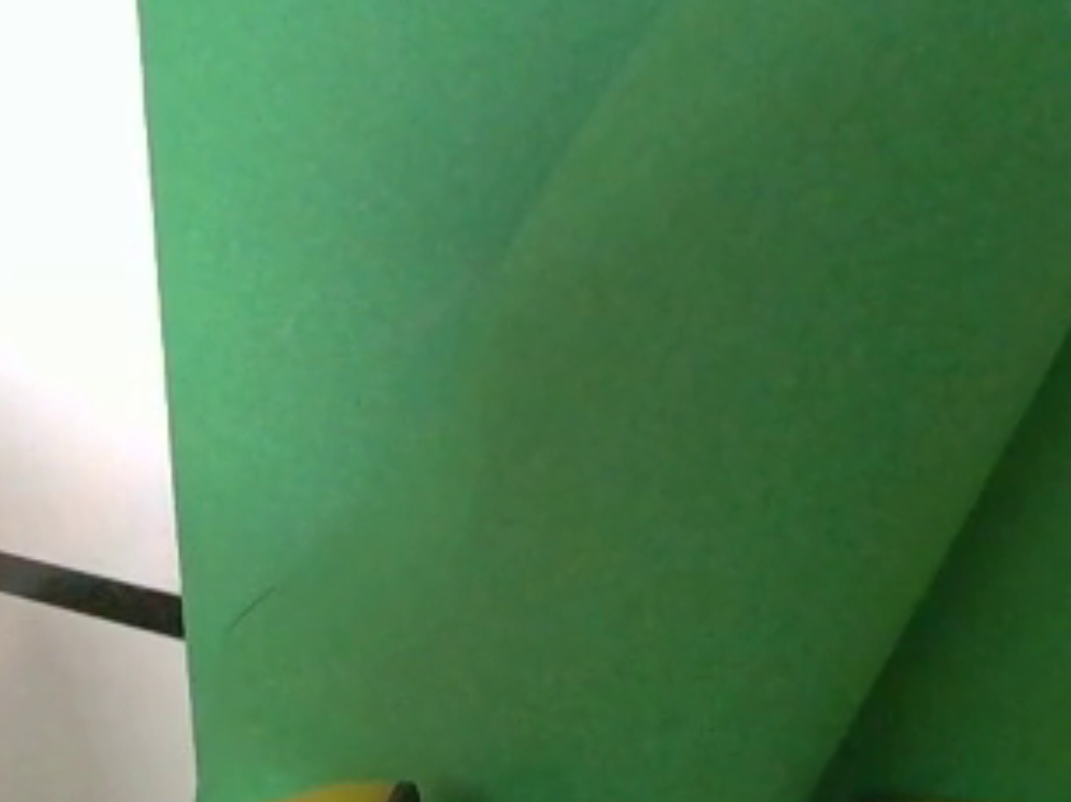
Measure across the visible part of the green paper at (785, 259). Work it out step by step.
Real size ≈ 2.8 cm
Endpoints: (578, 135), (1023, 402)
Apparent size = sqrt((1023 - 578)^2 + (402 - 135)^2) = 519 px
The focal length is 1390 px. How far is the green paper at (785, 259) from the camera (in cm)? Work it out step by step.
Depth = focal length * real size / apparent size = 1390 * 2.8 / 519 = 7.5 cm
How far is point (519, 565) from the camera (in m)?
0.083
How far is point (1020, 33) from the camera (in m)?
0.064
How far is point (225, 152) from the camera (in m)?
0.095
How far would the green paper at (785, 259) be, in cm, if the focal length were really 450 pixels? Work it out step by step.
Depth = focal length * real size / apparent size = 450 * 2.8 / 519 = 2.4 cm
